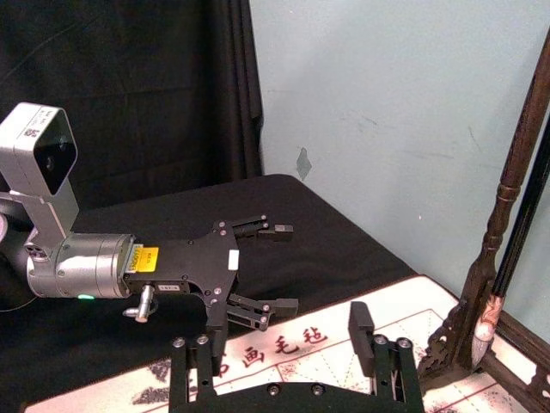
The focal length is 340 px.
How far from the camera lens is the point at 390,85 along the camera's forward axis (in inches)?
17.67

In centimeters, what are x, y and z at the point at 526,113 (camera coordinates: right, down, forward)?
(16.0, -6.0, 21.3)

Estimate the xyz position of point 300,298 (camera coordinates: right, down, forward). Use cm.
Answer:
(3.1, 11.6, 42.8)

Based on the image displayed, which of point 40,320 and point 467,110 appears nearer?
point 467,110

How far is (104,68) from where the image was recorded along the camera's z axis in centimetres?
72.5

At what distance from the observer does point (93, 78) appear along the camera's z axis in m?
0.723

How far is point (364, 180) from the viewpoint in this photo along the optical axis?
1.785ft

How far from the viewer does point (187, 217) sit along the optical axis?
24.02 inches

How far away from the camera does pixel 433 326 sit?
1.250 feet

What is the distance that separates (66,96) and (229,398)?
2.632 feet

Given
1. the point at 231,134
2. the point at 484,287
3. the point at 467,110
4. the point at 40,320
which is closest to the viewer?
the point at 484,287

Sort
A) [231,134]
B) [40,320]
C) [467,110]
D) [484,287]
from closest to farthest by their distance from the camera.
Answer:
1. [484,287]
2. [467,110]
3. [40,320]
4. [231,134]

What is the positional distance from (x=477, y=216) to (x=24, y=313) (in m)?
0.565

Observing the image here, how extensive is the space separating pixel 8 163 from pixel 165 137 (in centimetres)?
68.0

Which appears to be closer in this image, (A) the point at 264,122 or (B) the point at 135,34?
(B) the point at 135,34

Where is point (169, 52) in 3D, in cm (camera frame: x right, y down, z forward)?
(-24.6, -35.7, 77.5)

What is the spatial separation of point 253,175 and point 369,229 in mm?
438

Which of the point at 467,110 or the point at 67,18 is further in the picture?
the point at 67,18

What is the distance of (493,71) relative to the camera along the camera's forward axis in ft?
1.084

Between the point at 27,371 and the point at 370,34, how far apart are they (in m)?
0.584

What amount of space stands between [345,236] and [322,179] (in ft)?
0.531

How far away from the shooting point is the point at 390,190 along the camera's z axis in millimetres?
496

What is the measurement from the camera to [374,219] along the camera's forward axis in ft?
1.784
